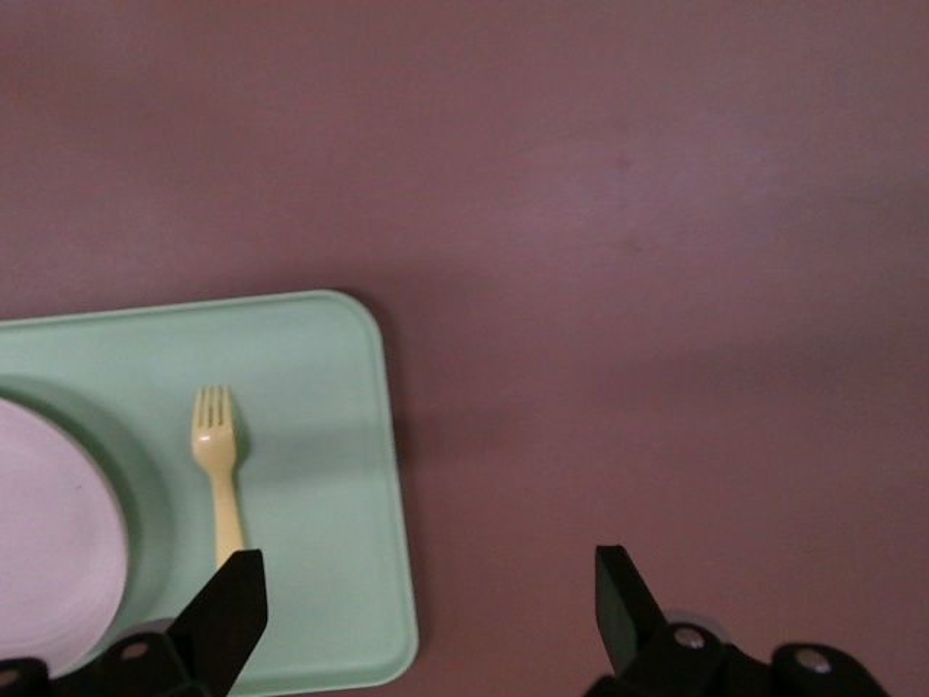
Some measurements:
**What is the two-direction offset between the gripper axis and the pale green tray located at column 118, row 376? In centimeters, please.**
Left 20.0 cm, then up 2.3 cm

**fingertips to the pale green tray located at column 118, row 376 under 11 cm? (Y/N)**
N

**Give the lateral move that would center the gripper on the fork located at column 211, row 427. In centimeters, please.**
Left 14.5 cm

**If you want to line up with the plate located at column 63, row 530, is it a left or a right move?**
Left

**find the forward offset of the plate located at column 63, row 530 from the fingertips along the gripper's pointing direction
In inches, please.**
7.0 in

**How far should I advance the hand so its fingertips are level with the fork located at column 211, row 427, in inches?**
7.1 in

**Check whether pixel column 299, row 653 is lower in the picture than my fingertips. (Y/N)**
Y

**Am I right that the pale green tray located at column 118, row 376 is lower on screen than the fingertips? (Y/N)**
N

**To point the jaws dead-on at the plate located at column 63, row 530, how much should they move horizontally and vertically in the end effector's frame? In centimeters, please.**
Left 24.0 cm, then down 7.3 cm

